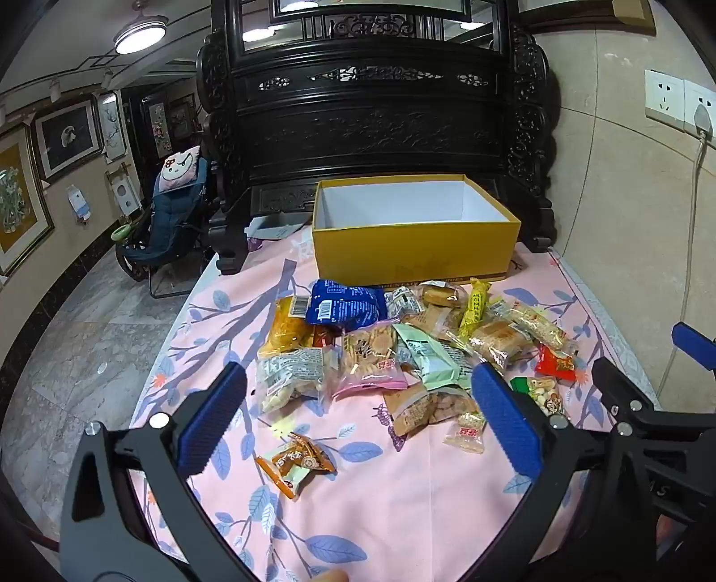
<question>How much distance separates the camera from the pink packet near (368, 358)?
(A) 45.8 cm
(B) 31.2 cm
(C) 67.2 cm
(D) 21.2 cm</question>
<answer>(B)</answer>
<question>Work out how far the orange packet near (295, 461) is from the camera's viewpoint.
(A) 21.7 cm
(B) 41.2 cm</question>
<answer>(A)</answer>
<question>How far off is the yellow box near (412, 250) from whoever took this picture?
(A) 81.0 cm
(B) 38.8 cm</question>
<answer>(B)</answer>
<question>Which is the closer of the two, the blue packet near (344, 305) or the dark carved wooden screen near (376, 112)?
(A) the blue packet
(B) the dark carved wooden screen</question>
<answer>(A)</answer>
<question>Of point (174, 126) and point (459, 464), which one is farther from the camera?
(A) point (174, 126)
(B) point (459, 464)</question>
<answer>(A)</answer>
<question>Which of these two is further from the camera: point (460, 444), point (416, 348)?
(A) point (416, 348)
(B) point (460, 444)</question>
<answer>(A)</answer>
